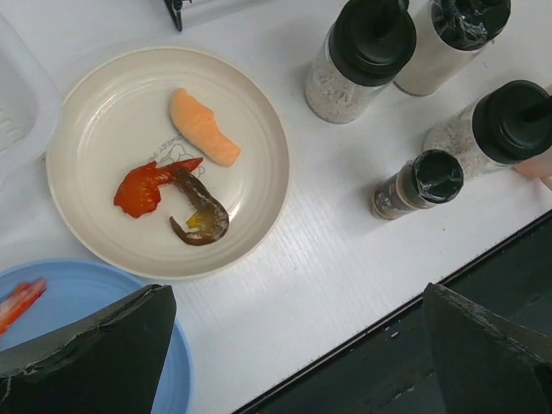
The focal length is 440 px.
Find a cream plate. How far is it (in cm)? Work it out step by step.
Pixel: (116, 134)
Edge pixels: (131, 272), (209, 55)
Span in pixels = sqrt((209 - 131)**2 + (272 - 55)**2) = 231 px
True span ~ 19.9 cm
Distance from the camera = focal length * true span / span in pixels = 440 * 19.9 / 231 = 37.9 cm
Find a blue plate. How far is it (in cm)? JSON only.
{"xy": [87, 284], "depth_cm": 35.9}
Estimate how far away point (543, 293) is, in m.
0.452
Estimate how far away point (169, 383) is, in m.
0.369
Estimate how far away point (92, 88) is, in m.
0.360
